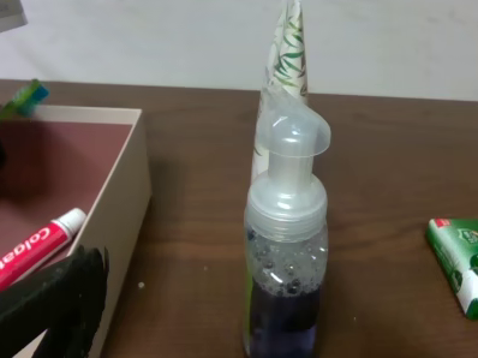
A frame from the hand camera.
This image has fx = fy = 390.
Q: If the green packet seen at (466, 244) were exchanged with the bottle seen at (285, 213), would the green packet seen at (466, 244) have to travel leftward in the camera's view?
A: yes
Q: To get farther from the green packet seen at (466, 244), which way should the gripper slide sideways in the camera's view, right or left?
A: left
